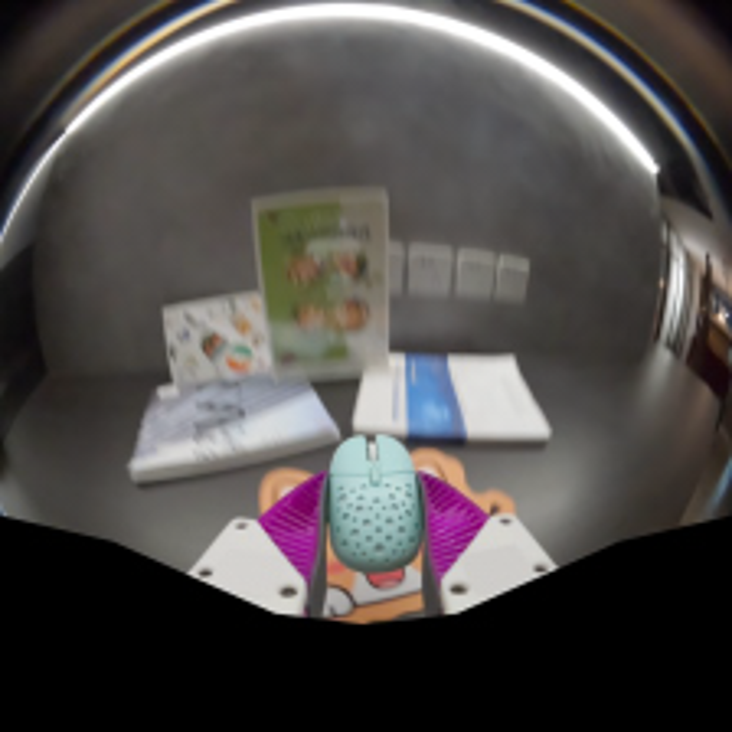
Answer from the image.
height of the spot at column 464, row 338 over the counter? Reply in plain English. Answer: Its height is 1.7 inches.
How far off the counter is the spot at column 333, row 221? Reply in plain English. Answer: It's 10.9 inches up.
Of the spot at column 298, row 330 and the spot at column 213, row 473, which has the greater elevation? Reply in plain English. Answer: It's the spot at column 298, row 330.
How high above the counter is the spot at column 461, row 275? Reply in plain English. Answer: Its height is 7.2 inches.
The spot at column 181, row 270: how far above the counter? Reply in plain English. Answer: It's 8.4 inches up.
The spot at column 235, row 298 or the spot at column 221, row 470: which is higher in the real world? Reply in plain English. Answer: It's the spot at column 235, row 298.
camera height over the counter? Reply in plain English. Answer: The camera is at 10.4 inches.
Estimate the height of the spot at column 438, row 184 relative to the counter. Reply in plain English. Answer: Its height is 14.5 inches.
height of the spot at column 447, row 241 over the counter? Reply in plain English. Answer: Its height is 9.9 inches.
